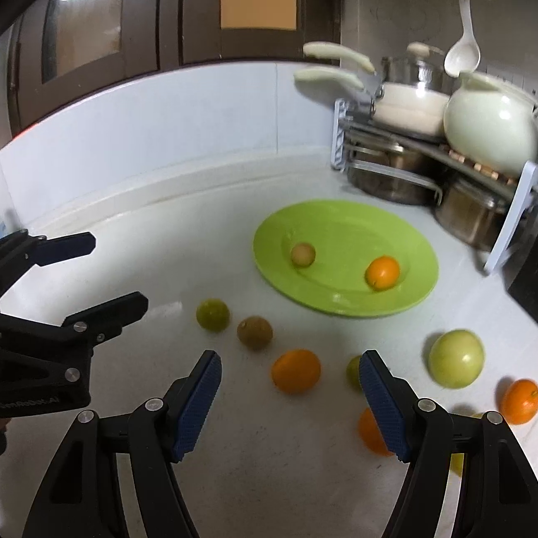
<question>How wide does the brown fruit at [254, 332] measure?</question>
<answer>Maybe 2.9 centimetres.</answer>
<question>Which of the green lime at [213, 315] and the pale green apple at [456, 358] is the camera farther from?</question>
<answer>the green lime</answer>
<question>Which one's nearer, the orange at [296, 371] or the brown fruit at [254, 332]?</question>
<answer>The orange is closest.</answer>
